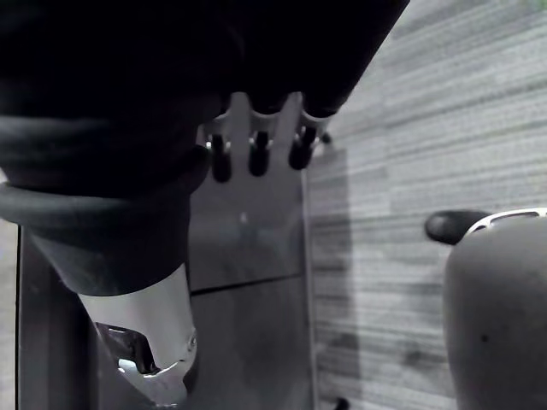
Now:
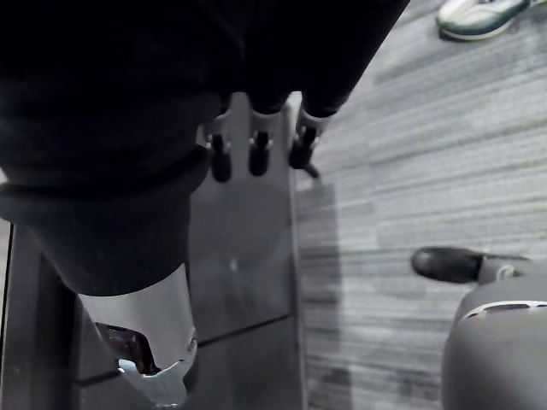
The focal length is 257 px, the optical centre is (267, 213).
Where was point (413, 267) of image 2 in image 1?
[426, 232]
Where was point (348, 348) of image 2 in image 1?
[356, 313]
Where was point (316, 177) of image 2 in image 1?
[328, 142]
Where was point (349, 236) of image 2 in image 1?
[361, 202]
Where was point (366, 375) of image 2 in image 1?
[374, 339]
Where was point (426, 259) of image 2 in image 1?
[440, 223]
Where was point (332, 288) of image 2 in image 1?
[342, 256]
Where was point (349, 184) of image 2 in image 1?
[362, 148]
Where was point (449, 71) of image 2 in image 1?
[471, 22]
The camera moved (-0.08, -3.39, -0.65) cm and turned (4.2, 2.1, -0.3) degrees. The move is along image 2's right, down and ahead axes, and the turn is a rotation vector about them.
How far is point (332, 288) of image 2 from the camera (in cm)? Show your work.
Match in image 1: (342, 256)
Lens distortion: small
Without the rotation = (342, 256) rotated by (-4.2, -2.1, 0.3) degrees = (333, 275)
Disparity in y = 275 - 288 = -13 px
Pixels from centre = 275 - 213 = 62 px
Depth = (focal length × move down - pixels from centre × move ahead) / disparity = (257 × (-3.39) - 62 × (-0.65)) / (-13) = (-871.23 - (-40.3)) / (-13) = -830.93 / (-13) = 63.9 cm
